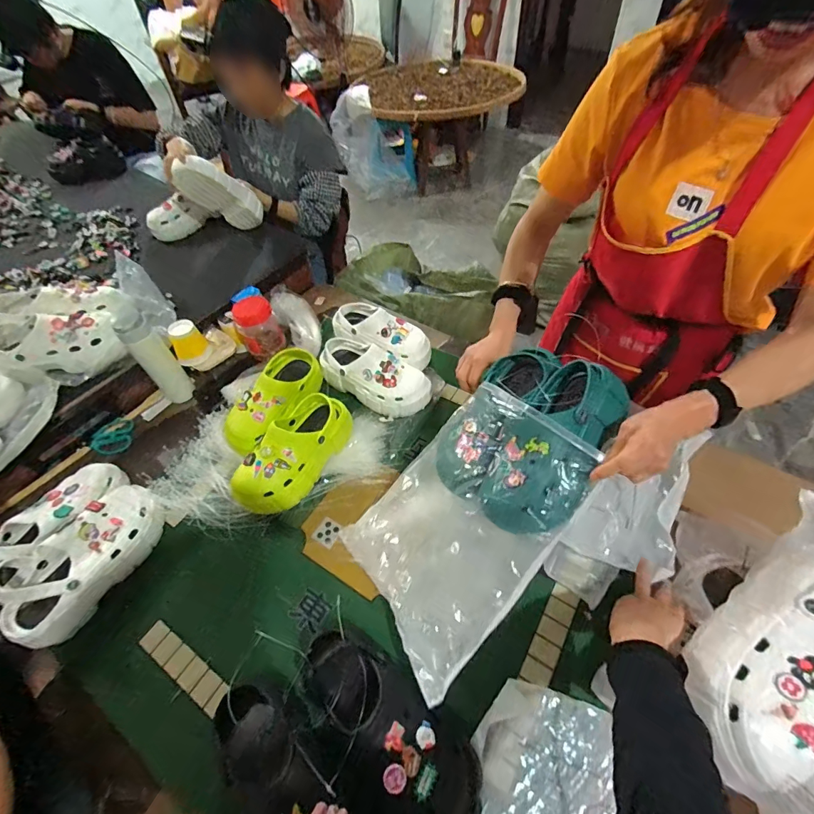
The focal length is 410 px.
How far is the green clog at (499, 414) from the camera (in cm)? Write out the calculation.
Opposite edges: (535, 350), (446, 486)
Real span ≈ 24.8 cm
Span in the image = √((535 - 446)² + (486 - 350)²) = 163 px
Depth = focal length × real span / span in the image = 410 × 24.8 / 163 = 62.4 cm
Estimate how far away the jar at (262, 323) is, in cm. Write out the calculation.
Opposite edges: (242, 298), (272, 356)
Real span ≈ 15.7 cm
Span in the image = √((272 - 242)² + (356 - 298)²) = 65 px
Depth = focal length × real span / span in the image = 410 × 15.7 / 65 = 99.0 cm
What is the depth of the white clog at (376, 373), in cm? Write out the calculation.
Opposite edges: (323, 347), (425, 407)
Real span ≈ 25.8 cm
Span in the image = √((425 - 323)² + (407 - 347)²) = 118 px
Depth = focal length × real span / span in the image = 410 × 25.8 / 118 = 89.6 cm
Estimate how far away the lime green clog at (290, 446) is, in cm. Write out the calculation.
Opposite edges: (335, 398), (249, 511)
Real span ≈ 26.5 cm
Span in the image = √((335 - 249)² + (511 - 398)²) = 142 px
Depth = focal length × real span / span in the image = 410 × 26.5 / 142 = 76.5 cm
